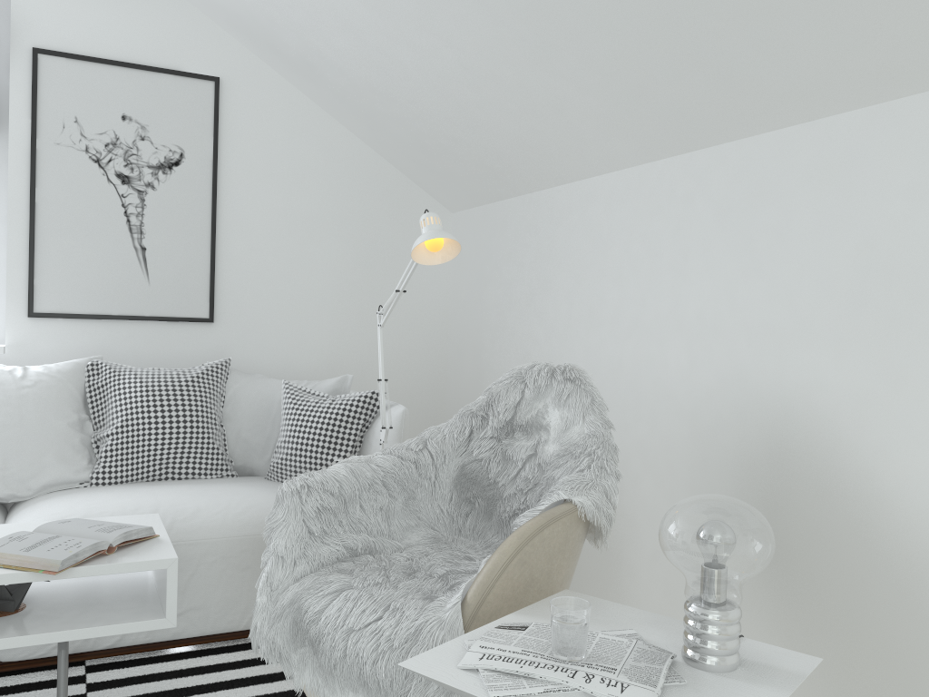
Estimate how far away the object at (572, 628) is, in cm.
130.9
